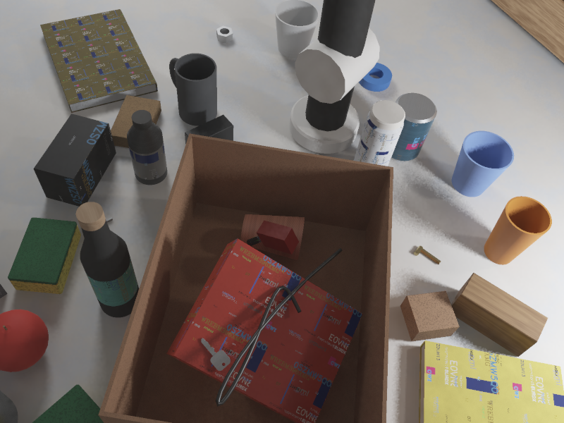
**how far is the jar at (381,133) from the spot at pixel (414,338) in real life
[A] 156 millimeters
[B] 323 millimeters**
B

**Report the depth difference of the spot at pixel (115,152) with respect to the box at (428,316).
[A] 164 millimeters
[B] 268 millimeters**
A

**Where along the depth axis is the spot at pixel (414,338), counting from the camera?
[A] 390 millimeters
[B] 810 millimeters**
B

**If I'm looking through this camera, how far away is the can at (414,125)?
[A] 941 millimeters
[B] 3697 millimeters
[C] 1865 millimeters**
A

